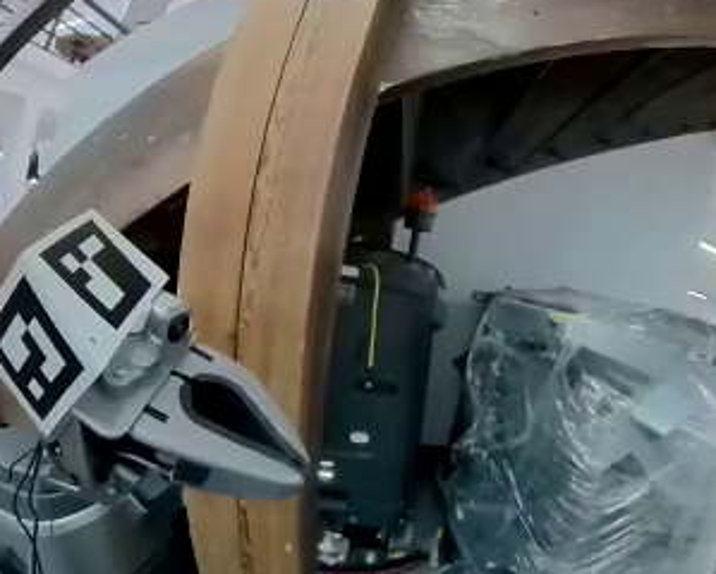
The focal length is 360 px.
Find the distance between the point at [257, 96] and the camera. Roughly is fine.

40 cm or so.

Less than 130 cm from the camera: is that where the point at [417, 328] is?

yes

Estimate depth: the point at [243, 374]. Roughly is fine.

Around 26 cm.

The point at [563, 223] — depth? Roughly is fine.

166 cm.

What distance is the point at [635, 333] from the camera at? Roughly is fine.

47 cm.

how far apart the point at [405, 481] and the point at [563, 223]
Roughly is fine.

Estimated: 145 cm.

